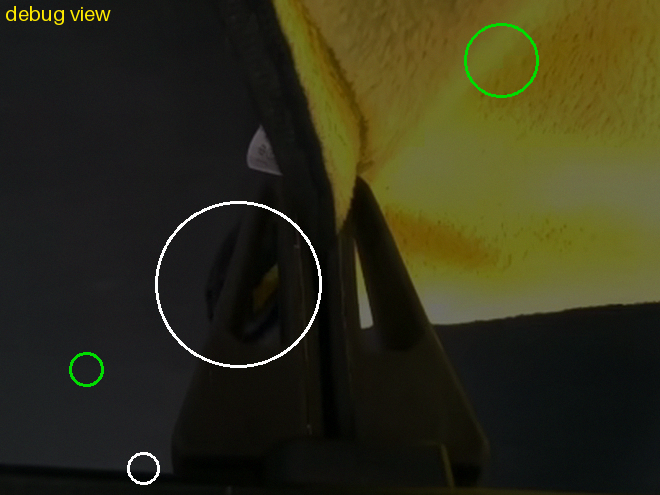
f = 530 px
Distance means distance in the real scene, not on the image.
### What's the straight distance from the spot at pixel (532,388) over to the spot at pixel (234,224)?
12.3cm

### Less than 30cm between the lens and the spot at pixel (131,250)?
yep

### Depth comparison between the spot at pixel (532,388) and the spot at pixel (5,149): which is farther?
the spot at pixel (532,388)

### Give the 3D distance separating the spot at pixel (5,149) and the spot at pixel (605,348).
21.0cm

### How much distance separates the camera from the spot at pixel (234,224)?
16.9cm

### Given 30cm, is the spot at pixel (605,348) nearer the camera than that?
yep

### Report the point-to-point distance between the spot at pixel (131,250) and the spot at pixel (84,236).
1.7cm

